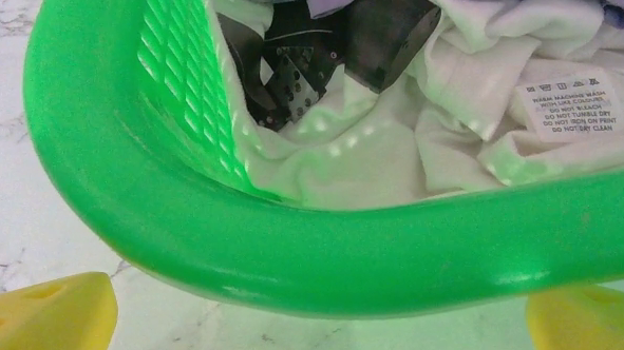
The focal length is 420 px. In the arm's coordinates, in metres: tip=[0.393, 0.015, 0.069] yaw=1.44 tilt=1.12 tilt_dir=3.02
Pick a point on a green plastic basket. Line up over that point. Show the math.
Green plastic basket: at (127, 105)
Spot straight below the gripper: (321, 296)
Error right in the picture ≈ -0.035 m
Error up in the picture ≈ 0.023 m
Picture right, in the arm's axes = (cos(yaw), sin(yaw)) = (cos(1.44), sin(1.44)) = (0.130, 0.991)
Picture up, in the arm's axes = (-sin(yaw), cos(yaw)) = (-0.991, 0.130)
Move = error right · picture right + error up · picture up = -0.035 · (0.130, 0.991) + 0.023 · (-0.991, 0.130) = (-0.027, -0.032) m
New position = tip + move = (0.393, 0.015) + (-0.027, -0.032) = (0.366, -0.017) m
Length of the move = √((-0.027)² + (-0.032)²) = 0.042 m
Lined up before the move (within 0.02 m)? 0.042 ≥ 0.02, so no
